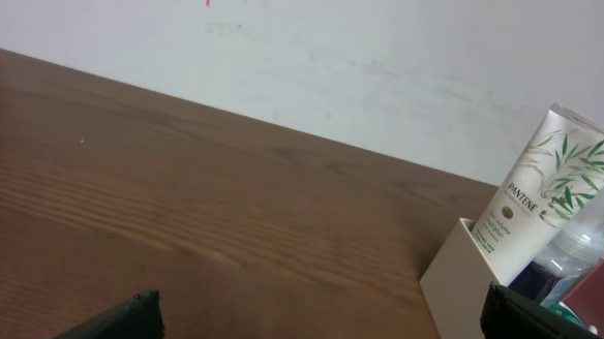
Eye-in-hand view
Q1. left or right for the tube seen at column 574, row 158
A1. Right.

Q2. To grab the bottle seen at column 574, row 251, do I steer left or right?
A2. Right.

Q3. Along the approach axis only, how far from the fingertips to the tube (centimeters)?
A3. 15 cm.

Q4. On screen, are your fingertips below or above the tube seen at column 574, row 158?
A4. Below.

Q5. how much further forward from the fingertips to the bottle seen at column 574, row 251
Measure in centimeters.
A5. 15 cm.

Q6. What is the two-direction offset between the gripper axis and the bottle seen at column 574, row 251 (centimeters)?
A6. Right by 21 cm / down by 10 cm.

